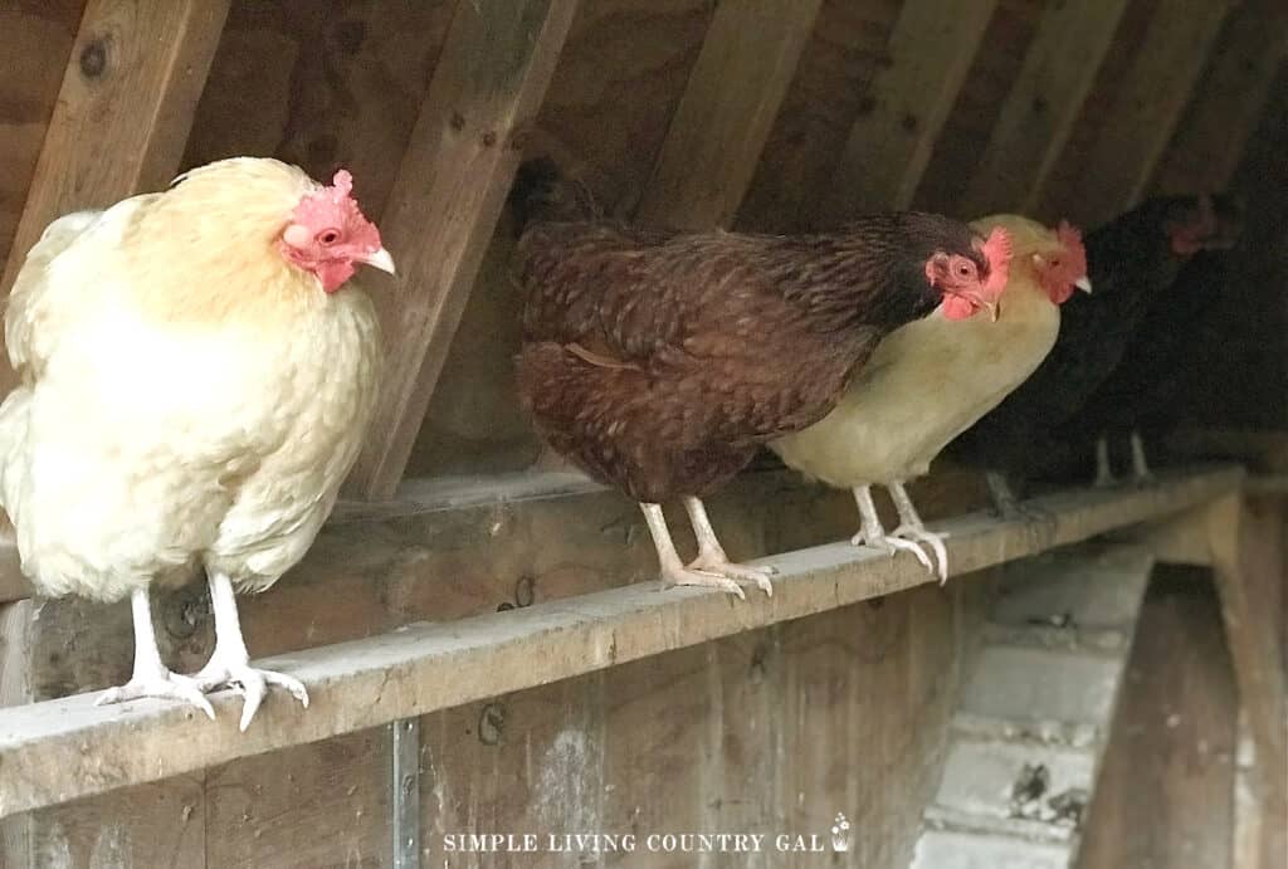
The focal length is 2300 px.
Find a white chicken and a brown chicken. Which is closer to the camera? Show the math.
White chicken: pixel (937, 387), depth ≈ 196.8 cm
Brown chicken: pixel (718, 347), depth ≈ 169.8 cm
Comparison: 169.8 < 196.8
Closer to the camera: brown chicken
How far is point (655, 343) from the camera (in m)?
1.716
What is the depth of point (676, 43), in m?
1.868
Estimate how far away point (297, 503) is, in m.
1.480
